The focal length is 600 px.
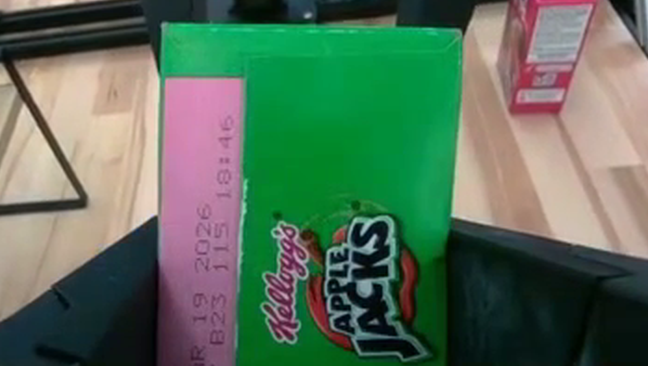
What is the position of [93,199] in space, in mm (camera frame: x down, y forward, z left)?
(16, 526, 210)

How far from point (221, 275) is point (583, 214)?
46.6cm

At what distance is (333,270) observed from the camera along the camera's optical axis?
8.4 cm

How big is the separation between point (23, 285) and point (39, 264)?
0.84 inches

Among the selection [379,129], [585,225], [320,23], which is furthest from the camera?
[320,23]

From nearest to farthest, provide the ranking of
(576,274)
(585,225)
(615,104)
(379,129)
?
(576,274)
(379,129)
(585,225)
(615,104)

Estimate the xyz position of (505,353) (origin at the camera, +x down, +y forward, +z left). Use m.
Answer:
(0.019, 0.075, -0.020)

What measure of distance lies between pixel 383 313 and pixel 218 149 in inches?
1.25

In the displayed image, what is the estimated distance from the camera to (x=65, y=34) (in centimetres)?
65.9

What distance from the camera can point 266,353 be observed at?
0.084 meters

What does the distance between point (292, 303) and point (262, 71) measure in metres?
0.032

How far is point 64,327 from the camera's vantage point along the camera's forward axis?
63 millimetres

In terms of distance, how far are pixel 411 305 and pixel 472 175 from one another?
1.487 ft

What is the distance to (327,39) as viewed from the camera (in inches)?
3.36

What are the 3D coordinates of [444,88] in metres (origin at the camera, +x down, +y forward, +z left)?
(-0.014, 0.088, -0.017)

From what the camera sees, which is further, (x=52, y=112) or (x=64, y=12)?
(x=64, y=12)

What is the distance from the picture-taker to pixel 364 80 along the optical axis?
86 millimetres

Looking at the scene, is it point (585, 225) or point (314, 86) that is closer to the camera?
point (314, 86)

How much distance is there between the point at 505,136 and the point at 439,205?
1.587 feet

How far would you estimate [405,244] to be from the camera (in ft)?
0.284

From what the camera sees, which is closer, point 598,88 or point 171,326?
point 171,326

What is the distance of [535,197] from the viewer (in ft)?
1.674

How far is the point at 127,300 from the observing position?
0.234ft
